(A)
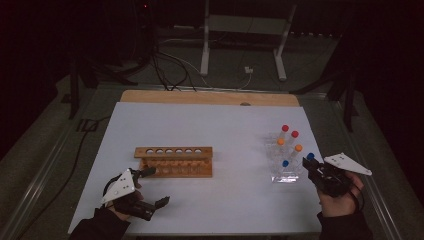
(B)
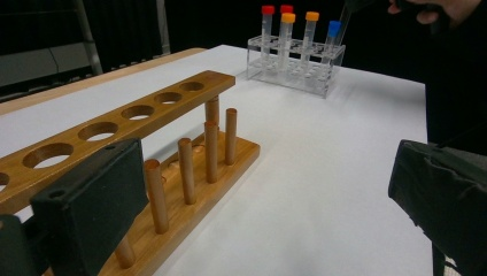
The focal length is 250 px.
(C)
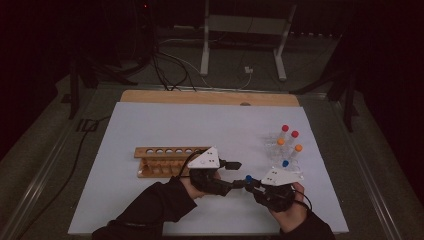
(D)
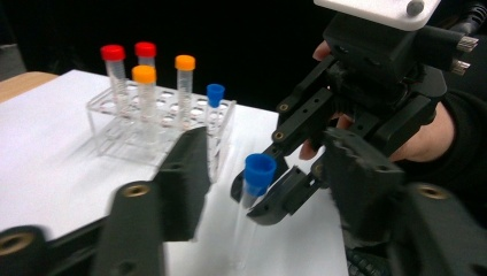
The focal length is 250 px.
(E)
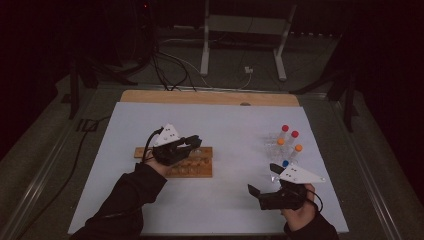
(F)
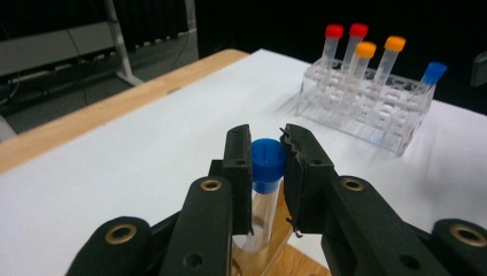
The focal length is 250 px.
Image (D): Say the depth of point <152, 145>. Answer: 0.30 meters
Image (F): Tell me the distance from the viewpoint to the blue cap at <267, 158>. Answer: 0.09 meters
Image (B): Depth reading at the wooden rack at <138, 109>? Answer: 0.19 meters
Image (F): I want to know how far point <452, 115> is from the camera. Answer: 0.40 meters
